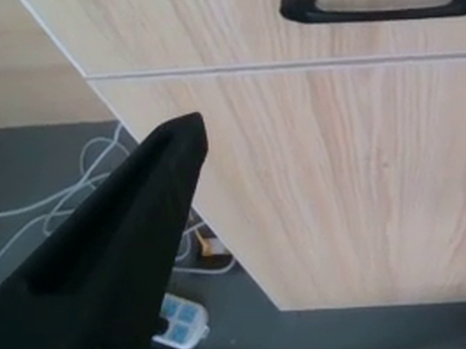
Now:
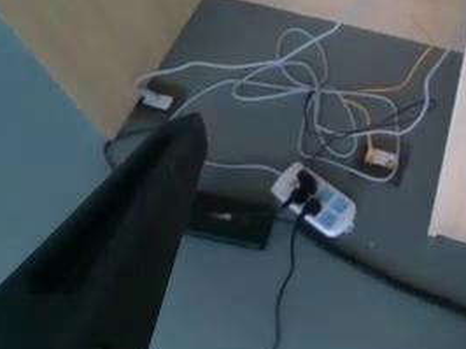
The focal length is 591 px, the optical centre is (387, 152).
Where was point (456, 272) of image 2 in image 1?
[321, 339]
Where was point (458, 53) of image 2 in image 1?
hidden
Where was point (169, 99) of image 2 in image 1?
out of view
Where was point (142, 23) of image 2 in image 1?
out of view
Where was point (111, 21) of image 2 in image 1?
out of view
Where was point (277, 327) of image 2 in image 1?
out of view
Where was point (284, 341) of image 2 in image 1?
out of view
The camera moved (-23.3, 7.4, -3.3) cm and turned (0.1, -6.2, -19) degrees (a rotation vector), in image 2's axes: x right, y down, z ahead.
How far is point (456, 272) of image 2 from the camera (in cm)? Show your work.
Same point in image 1: (321, 339)
Lens distortion: small
Without the rotation = (321, 339) rotated by (-0.1, 6.2, 19) degrees = (327, 317)
Parallax in x = 327 - 456 = -129 px
Pixels from centre = 327 - 387 = -60 px
Depth = (focal length × move right - pixels from centre × move ahead) / parallax = (591 × (-23.3) - (-60) × (-3.3)) / (-129) = (-13770.3 - 198) / (-129) = -13968.3 / (-129) = 108.3 cm
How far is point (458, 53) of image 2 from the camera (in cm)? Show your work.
Same point in image 1: hidden, so can't triangulate
Depth by eye ≈ 128.9 cm
